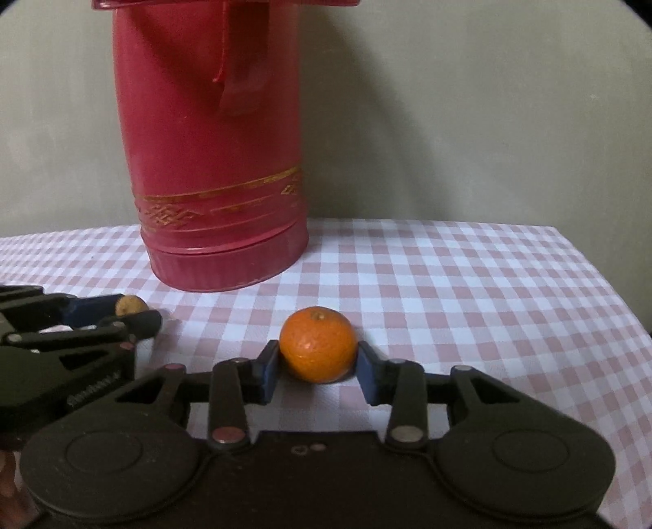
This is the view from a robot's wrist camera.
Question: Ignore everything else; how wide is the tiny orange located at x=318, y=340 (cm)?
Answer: 3.5

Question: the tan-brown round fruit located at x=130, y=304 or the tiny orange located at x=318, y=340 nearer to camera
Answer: tiny orange

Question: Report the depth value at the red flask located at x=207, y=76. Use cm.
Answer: 13.7

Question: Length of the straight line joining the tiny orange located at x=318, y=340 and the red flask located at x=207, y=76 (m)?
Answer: 0.155

